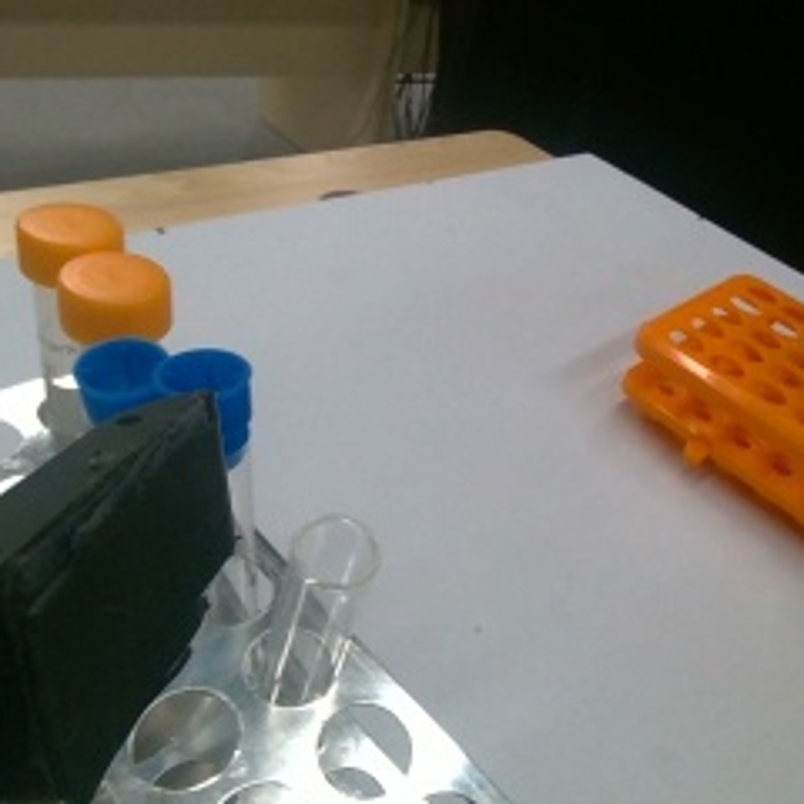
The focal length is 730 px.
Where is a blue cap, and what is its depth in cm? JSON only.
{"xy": [115, 363], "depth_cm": 13.4}
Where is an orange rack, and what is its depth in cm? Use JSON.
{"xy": [738, 380], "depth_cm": 32.9}
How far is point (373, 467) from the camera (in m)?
0.301
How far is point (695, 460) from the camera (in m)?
0.334
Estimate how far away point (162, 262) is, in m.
0.374
